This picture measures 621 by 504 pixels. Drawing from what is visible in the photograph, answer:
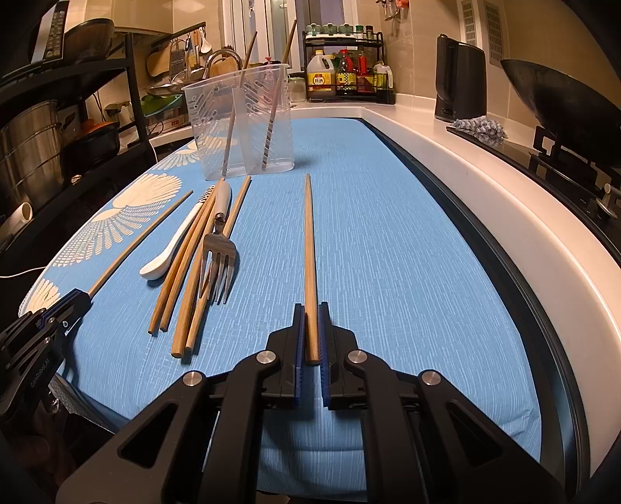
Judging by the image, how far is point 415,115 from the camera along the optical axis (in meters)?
0.521

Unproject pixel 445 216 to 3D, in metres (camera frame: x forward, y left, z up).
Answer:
(0.203, -0.131, 0.037)

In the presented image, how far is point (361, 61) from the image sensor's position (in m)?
0.861

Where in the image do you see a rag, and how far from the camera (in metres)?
(479, 128), 0.387 metres

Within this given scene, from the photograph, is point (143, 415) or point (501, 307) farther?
point (501, 307)

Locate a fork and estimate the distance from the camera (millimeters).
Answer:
[218,252], 164 millimeters

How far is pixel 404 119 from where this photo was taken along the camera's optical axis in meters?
0.410

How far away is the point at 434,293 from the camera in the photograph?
13.6cm

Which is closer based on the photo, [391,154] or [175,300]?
[175,300]

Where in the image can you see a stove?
[531,169]

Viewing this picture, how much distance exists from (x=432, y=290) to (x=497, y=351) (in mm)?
60

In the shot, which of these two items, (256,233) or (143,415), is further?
(256,233)

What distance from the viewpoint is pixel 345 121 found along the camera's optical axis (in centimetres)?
62.8

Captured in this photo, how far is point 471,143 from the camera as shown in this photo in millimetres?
275

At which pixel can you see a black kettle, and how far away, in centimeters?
(460, 78), 37.4 centimeters

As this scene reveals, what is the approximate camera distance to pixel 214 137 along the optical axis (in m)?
0.294

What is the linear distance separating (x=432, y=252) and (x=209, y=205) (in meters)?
0.222

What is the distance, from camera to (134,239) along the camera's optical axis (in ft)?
0.701

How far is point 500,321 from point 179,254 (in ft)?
0.780

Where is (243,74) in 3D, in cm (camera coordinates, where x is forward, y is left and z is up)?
(23.5, 8.6, 23.2)

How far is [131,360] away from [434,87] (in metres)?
1.071
